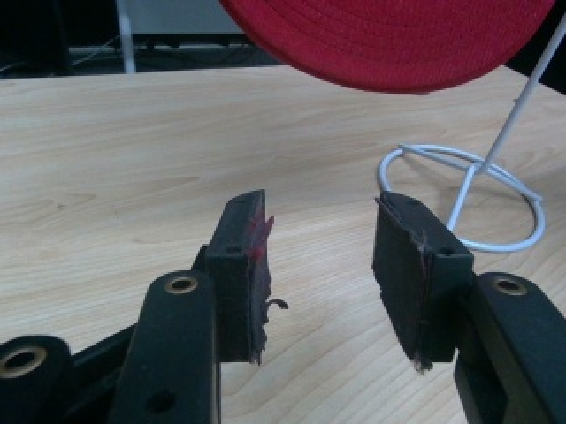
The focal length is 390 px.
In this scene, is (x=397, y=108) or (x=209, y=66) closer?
(x=397, y=108)

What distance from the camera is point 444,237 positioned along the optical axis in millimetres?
80

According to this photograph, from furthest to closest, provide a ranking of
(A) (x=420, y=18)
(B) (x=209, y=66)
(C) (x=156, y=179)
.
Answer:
(B) (x=209, y=66), (C) (x=156, y=179), (A) (x=420, y=18)

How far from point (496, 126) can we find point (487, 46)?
31.9cm

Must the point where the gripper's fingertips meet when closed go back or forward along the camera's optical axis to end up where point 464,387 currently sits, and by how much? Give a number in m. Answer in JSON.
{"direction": "back", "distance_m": 0.043}

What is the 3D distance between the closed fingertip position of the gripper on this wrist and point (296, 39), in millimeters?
79

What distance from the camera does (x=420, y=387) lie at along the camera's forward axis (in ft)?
0.615

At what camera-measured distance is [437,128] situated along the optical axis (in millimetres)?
415

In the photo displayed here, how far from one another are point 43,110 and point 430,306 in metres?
0.364

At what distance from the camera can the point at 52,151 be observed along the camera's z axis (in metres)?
0.291

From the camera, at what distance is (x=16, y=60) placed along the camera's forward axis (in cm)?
160.5

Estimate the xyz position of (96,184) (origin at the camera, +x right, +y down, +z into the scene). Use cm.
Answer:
(-13.0, -1.9, 26.9)

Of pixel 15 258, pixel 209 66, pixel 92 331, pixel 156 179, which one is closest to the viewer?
pixel 92 331

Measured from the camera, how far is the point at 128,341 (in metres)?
0.069

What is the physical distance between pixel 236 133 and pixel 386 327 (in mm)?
215

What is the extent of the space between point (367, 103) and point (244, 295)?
0.400 m

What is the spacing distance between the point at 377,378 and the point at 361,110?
1.003 ft

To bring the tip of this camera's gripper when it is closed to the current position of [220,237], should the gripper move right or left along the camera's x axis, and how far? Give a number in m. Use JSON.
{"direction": "left", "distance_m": 0.024}

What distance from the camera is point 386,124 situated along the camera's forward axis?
40.2 cm

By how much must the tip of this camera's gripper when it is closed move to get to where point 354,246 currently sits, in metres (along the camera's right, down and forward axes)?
(0.037, 0.015, 0.144)

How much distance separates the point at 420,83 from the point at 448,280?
4.61 inches

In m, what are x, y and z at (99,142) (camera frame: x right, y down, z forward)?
(-0.146, -0.056, 0.308)

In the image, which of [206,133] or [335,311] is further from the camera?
[206,133]

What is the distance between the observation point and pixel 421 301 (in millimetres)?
76

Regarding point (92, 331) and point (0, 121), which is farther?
point (0, 121)

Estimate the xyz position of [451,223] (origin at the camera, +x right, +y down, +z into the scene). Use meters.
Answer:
(0.121, 0.008, 0.273)

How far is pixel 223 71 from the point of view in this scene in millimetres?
449
